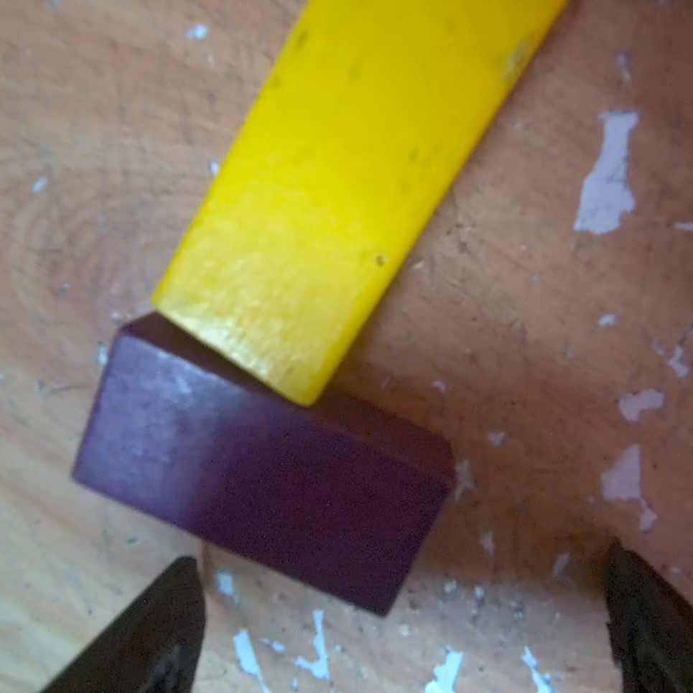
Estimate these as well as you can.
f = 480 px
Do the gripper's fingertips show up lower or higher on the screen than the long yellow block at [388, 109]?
lower
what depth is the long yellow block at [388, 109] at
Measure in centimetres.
7.0
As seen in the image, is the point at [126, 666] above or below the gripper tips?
below
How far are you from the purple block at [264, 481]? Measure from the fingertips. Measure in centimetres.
3.6
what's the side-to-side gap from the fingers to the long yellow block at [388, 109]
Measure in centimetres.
left by 0.3
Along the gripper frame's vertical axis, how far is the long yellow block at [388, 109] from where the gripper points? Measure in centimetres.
up by 8.0
